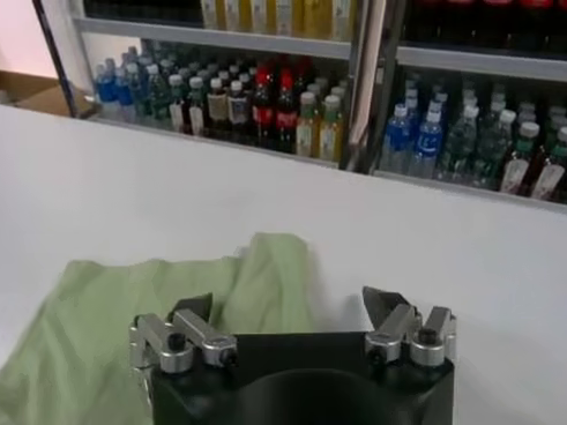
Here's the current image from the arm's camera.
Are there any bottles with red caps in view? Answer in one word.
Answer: Yes
Under 500mm from the camera, the surface at (457, 81)?
Answer: no
Measure the straight-line distance from the surface at (356, 144) to the point located at (270, 271). In mm, please. A rough figure will do. Answer in a sentence.
Answer: Measured in 3D, the distance from the surface at (356, 144) to the point located at (270, 271) is 809mm.
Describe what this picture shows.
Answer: A black and silver gripper is held over a white surface with a green cloth on it, with shelves of bottled drinks in the background.
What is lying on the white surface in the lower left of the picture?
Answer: It is a light green cloth.
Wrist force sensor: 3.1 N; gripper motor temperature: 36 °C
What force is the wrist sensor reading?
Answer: The wrist force sensor reads 3.1 N.
Given 400mm, is the surface at (356, 144) nearer the camera than that?
Answer: no
